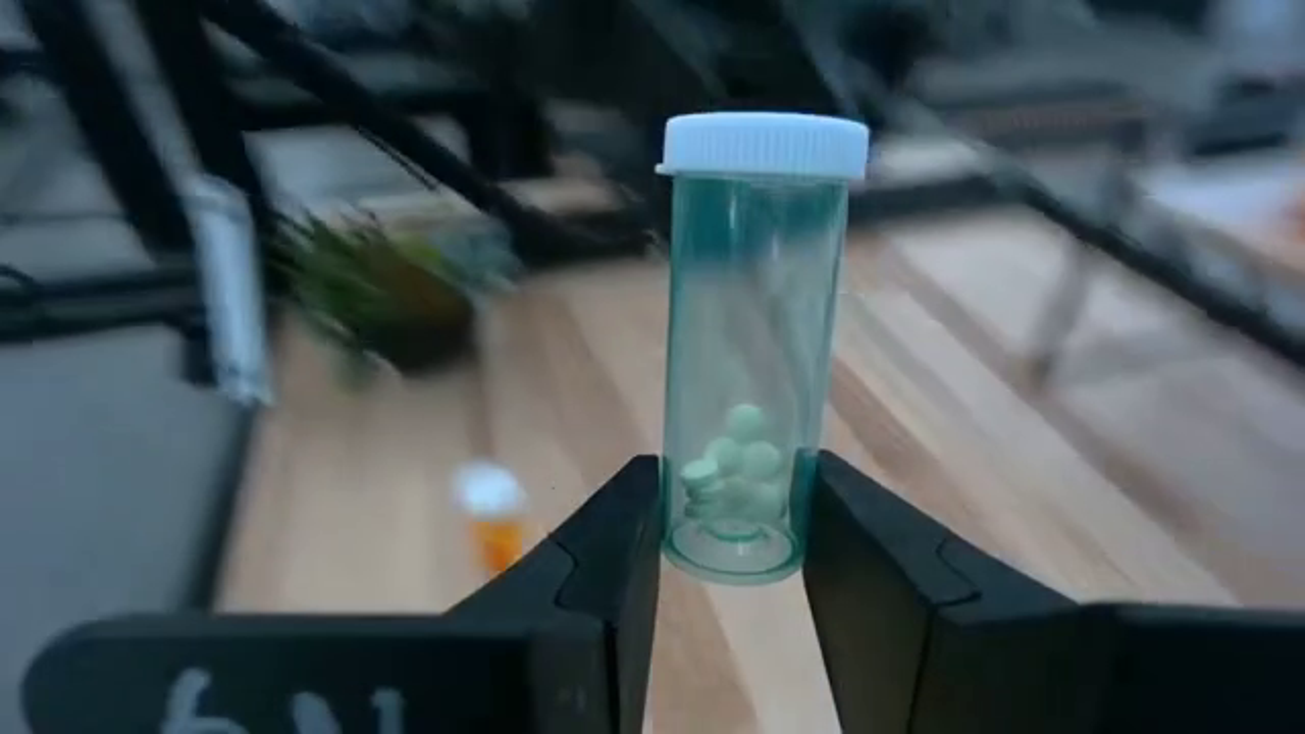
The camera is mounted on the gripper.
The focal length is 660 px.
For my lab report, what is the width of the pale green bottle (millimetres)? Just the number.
24

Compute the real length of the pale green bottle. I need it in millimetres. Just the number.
64

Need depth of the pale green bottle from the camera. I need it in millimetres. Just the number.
91

